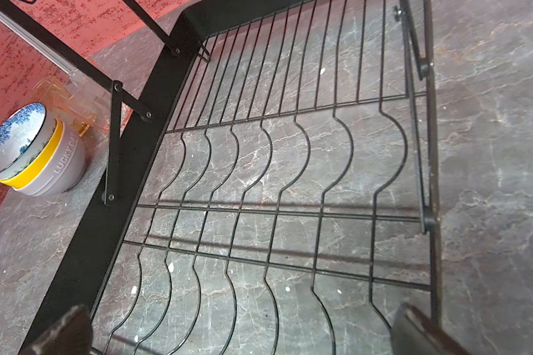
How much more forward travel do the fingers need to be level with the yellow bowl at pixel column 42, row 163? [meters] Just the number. 0.310
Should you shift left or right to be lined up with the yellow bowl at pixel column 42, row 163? left
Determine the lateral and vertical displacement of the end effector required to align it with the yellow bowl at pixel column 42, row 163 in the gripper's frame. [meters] left: 0.262 / down: 0.118
